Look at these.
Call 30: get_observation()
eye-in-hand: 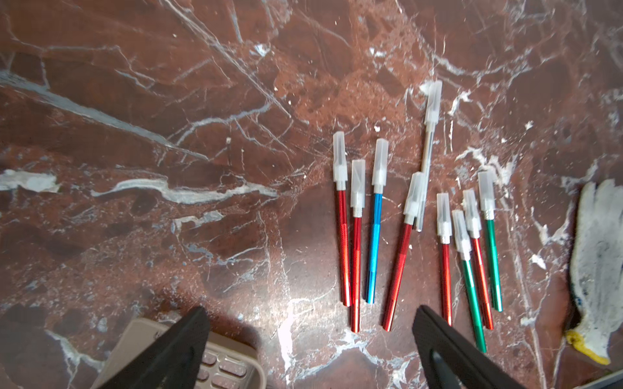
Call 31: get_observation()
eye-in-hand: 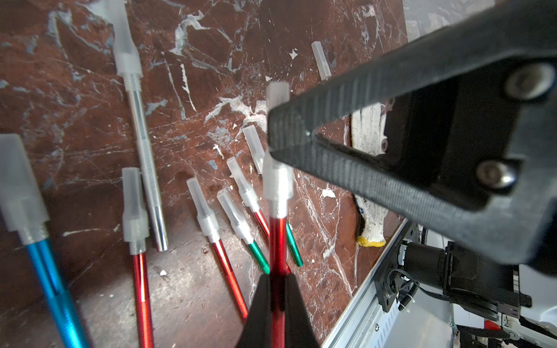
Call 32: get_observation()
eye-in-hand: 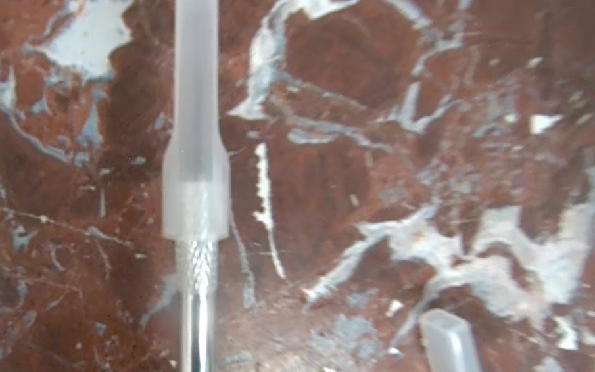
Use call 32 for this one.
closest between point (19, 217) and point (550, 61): point (19, 217)
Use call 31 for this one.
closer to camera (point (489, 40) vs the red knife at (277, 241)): point (489, 40)
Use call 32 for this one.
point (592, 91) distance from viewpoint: 5.7 in
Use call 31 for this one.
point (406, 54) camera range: 1.9 in
